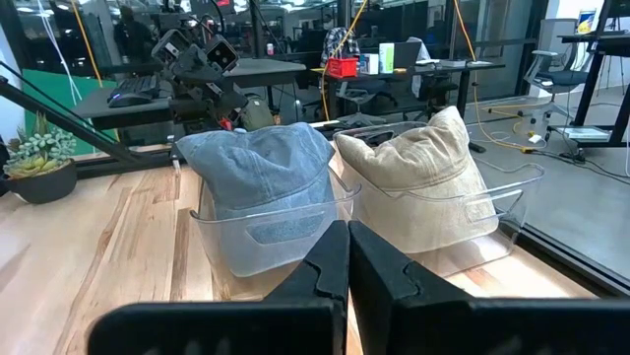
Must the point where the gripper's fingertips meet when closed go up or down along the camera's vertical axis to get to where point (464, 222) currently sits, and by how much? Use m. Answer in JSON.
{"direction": "down", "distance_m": 0.030}

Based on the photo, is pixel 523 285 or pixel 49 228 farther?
pixel 49 228

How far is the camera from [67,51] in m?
2.997

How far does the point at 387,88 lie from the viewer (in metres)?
3.489

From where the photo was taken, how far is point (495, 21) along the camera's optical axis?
3952mm

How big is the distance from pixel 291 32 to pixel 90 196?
3.293m

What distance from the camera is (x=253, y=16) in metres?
1.552

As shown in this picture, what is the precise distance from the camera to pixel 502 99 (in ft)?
14.090

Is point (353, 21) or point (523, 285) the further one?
point (353, 21)

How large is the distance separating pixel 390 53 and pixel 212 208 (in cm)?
237.4

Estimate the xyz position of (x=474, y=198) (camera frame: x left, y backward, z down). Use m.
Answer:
(-0.178, -0.361, 0.023)

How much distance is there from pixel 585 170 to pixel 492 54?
7.288 feet

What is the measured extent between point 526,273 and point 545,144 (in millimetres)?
3233

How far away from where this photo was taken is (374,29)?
3.577 metres

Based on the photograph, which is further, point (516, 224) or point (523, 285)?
point (516, 224)

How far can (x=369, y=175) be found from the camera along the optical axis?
1.305 feet

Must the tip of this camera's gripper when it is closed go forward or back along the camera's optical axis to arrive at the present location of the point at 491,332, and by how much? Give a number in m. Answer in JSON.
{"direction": "back", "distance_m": 0.074}

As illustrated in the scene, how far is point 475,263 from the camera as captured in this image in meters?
0.362

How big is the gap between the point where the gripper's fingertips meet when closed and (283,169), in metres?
0.267

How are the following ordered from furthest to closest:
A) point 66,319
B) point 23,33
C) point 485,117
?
point 485,117 → point 23,33 → point 66,319

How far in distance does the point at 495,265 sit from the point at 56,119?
77.0cm

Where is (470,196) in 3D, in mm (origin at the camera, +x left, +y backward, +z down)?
(-173, -361, 21)

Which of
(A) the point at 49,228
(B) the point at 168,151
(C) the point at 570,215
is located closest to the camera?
(A) the point at 49,228

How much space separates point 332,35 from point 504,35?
242.3 centimetres

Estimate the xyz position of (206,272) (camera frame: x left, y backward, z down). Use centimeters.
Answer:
(13.2, -37.5, 11.2)

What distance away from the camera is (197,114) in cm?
68.2

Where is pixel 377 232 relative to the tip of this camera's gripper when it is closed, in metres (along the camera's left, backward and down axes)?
(-0.061, -0.278, 0.047)
